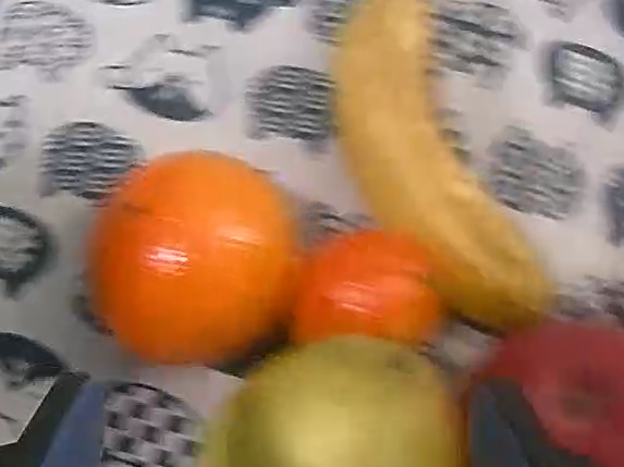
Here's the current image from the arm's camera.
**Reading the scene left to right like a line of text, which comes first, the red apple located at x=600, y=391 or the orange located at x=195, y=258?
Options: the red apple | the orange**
the orange

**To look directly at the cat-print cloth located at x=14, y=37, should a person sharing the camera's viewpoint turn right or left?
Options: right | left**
left

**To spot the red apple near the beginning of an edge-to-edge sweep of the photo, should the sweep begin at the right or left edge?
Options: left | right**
right

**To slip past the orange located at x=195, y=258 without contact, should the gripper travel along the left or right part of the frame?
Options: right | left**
right

